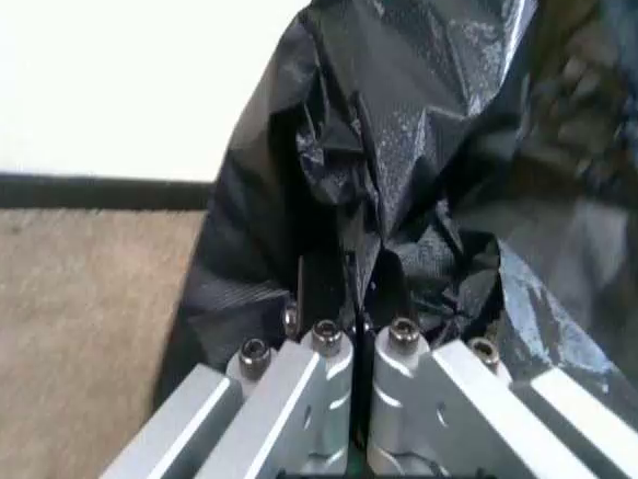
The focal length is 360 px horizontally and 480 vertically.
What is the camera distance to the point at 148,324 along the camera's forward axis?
517 millimetres

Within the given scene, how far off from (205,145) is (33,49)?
0.769 feet

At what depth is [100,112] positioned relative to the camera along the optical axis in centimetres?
46.9

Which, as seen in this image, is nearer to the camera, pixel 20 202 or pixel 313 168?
pixel 313 168

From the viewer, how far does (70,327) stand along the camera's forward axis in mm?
464

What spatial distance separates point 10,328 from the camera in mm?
432

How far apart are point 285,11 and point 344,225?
44.5cm

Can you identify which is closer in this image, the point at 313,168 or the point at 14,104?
the point at 313,168

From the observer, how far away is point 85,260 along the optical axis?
515 mm

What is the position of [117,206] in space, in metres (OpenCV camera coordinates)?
(-0.331, -0.040, 0.570)

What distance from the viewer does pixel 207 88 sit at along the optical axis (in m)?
0.513

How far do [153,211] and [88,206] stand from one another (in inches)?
3.86

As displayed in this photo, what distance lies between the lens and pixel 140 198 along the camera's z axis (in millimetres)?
582

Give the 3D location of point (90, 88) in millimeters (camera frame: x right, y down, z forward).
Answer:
(-294, -145, 443)

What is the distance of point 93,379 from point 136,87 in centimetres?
29.4

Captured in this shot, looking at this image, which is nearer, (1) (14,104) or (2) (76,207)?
(1) (14,104)

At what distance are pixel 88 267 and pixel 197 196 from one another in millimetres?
193

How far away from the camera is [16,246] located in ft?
1.567

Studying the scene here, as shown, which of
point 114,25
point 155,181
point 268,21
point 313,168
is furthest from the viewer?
point 155,181

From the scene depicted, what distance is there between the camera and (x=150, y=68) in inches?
18.12

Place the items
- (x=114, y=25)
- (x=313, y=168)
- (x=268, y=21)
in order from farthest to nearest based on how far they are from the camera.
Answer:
1. (x=268, y=21)
2. (x=114, y=25)
3. (x=313, y=168)

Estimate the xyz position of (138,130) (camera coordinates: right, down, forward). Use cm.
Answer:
(-26.5, -11.9, 51.0)

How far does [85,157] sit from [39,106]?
0.260ft
